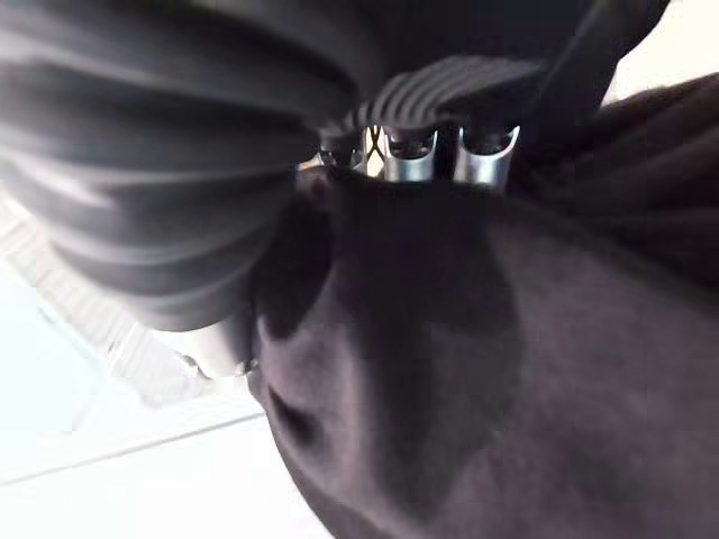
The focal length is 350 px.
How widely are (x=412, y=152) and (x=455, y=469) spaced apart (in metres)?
0.08

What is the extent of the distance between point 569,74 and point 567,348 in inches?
3.13

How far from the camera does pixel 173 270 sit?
0.244ft

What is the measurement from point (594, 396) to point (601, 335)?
0.49 inches

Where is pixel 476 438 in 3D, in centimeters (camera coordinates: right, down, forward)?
(2.8, 3.2, 7.5)

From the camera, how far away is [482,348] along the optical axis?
0.08m

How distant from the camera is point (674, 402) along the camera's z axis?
0.06 metres

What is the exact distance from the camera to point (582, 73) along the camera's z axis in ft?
0.33

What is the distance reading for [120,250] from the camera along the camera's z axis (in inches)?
2.59

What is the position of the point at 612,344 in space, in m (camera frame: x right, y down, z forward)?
(0.053, 0.011, 0.070)

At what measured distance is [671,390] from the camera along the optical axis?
0.06m

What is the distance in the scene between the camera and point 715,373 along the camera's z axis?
2.41 inches

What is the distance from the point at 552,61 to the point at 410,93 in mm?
28

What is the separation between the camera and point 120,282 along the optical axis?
74 mm

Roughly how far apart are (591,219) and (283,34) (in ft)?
0.29

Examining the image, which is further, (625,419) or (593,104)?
(593,104)

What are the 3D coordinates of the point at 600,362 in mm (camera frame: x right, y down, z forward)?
(50, 15, 69)

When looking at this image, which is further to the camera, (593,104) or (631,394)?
(593,104)

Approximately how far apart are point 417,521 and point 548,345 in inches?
1.79

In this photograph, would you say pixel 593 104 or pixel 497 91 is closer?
pixel 497 91

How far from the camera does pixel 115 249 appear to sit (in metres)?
0.07
